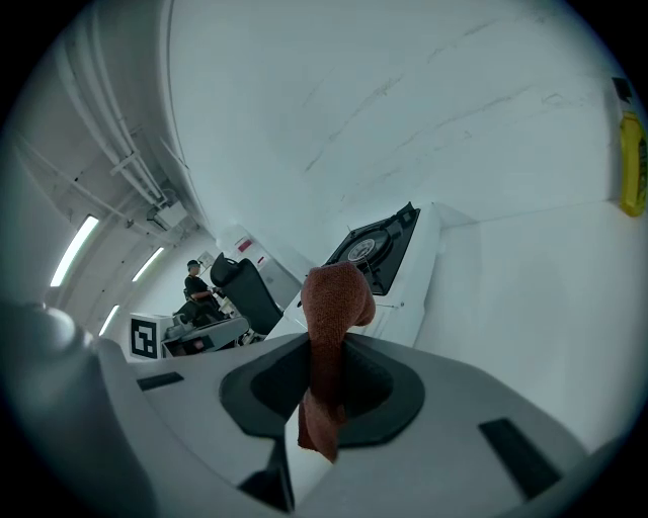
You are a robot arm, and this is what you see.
How far is the stove at pixel 380,248 away from the spot at pixel 411,144? Tell me briefly. -> Roughly 20.9 centimeters in a straight line.
Give a pixel on the cloth, and its distance along the optical axis in cm. -> 333,305, 9.7 centimeters
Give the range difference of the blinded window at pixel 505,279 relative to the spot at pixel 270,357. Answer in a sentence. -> I don't see the blinded window anywhere in the frame.
